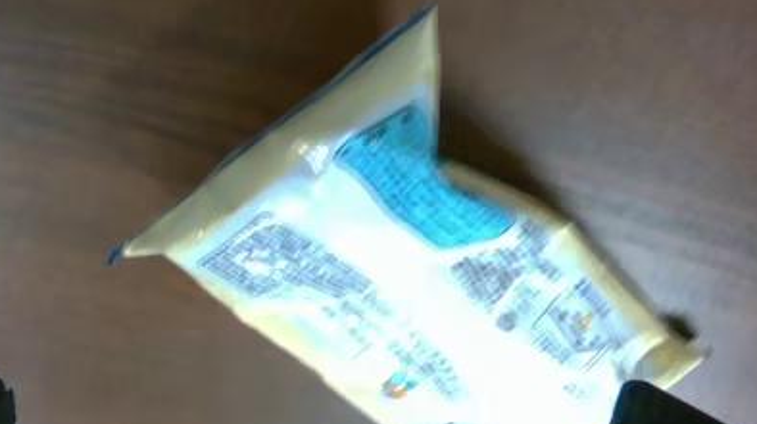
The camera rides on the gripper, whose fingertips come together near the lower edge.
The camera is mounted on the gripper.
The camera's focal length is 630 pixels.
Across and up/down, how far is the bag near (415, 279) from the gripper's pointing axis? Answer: Right by 37 mm, then down by 52 mm.
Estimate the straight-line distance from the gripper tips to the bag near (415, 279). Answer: 133 mm.
